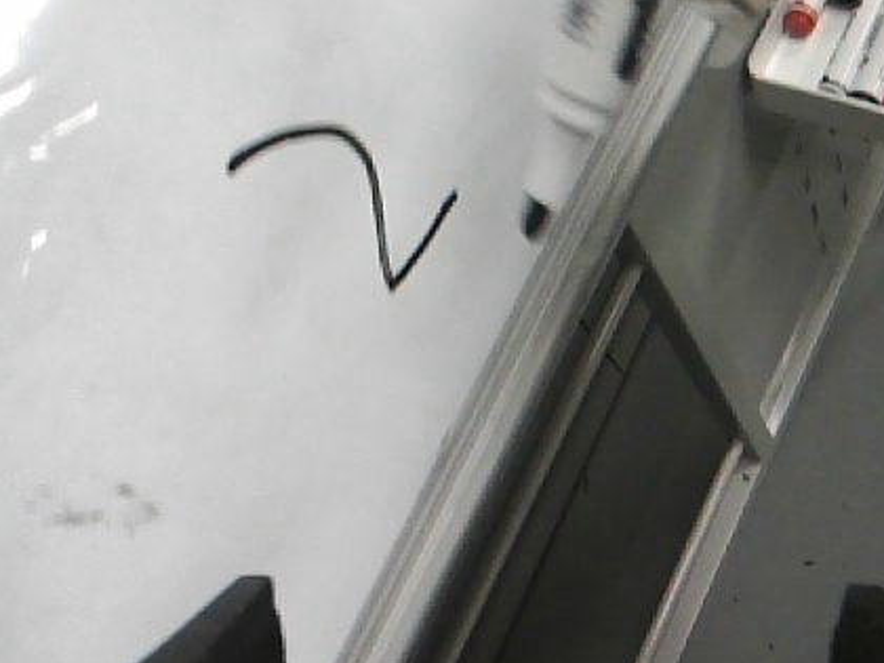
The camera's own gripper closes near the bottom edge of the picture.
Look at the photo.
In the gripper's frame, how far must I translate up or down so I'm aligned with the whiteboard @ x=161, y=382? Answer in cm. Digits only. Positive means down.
2.8

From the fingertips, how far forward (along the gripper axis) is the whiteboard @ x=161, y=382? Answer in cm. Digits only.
15.4

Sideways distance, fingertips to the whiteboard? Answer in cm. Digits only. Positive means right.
-10.0

